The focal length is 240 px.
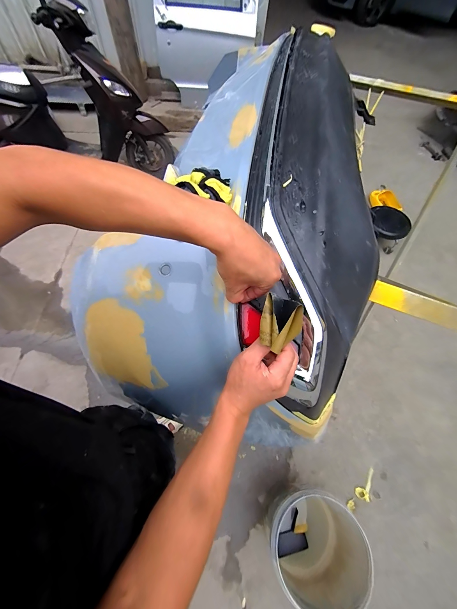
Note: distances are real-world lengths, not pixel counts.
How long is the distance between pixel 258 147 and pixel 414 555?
1599 millimetres

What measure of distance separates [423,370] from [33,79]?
2.816 metres

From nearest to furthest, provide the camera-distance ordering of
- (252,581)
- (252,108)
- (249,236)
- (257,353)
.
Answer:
(249,236)
(257,353)
(252,108)
(252,581)

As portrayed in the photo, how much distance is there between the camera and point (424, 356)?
135.9cm

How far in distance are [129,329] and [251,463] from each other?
42.52 inches

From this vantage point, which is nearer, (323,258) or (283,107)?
(323,258)

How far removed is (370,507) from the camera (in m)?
1.060

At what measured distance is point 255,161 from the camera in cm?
43.3

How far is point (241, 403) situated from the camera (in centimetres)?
31.1

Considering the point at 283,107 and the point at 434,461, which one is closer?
the point at 283,107

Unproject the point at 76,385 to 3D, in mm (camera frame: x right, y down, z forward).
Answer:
(-846, 452, 1320)

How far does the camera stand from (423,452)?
4.044 feet

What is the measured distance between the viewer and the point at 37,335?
1356mm

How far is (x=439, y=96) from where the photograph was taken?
0.893m

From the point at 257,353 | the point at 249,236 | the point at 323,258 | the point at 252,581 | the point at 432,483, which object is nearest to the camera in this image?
the point at 249,236

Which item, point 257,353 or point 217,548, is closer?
point 257,353

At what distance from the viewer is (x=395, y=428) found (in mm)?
1232

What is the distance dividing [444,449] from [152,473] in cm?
150.5

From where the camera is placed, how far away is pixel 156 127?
1846 millimetres

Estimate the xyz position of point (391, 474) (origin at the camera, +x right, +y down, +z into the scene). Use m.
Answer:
(0.837, 0.873, 1.245)

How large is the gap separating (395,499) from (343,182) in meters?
1.505

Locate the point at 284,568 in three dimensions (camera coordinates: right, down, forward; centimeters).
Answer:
(22.1, 105.0, 95.9)

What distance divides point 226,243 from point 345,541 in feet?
3.954
